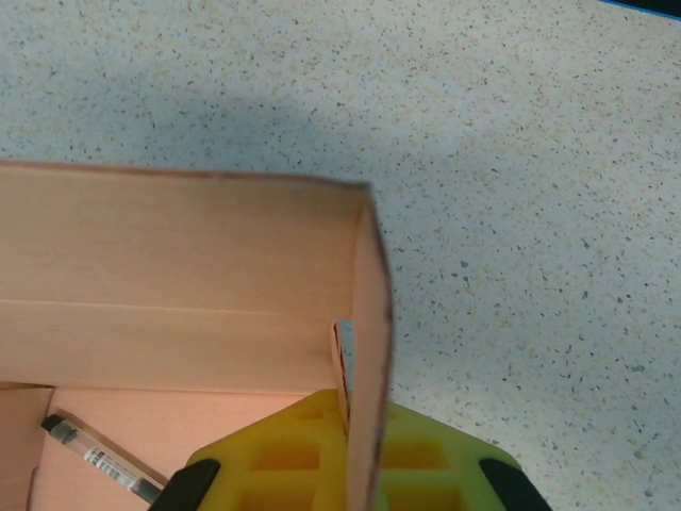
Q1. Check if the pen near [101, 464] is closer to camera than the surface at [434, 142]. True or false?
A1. True.

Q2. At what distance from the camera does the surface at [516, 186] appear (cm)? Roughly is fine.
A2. Looks like 26 centimetres.

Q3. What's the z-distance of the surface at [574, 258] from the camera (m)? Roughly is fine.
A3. About 0.25 metres.

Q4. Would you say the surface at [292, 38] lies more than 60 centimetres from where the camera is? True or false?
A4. False.

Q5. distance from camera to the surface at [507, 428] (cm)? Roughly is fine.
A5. About 21 centimetres.

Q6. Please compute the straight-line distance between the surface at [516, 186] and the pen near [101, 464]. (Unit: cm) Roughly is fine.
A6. Looks like 27 centimetres.

